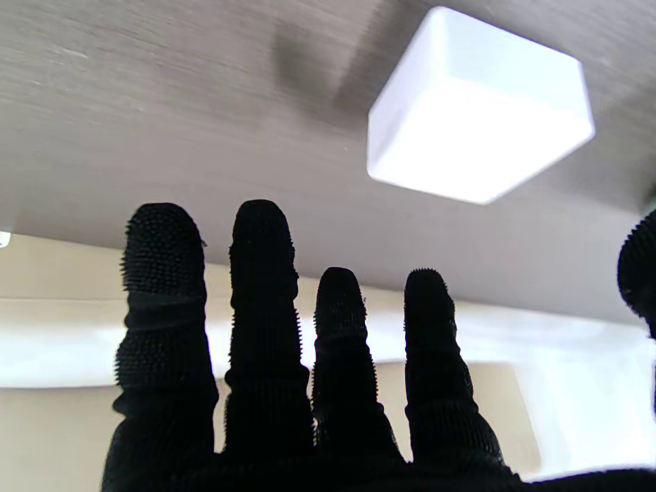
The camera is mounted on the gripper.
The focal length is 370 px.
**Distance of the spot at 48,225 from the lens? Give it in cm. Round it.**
The spot at 48,225 sits about 30 centimetres away.

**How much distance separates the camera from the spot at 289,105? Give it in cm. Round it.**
Maybe 15 centimetres.

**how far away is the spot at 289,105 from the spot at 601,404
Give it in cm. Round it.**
Approximately 55 centimetres.

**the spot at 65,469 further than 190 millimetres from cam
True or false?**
true

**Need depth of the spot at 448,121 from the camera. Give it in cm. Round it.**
12 centimetres.

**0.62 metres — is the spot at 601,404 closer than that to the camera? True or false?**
true

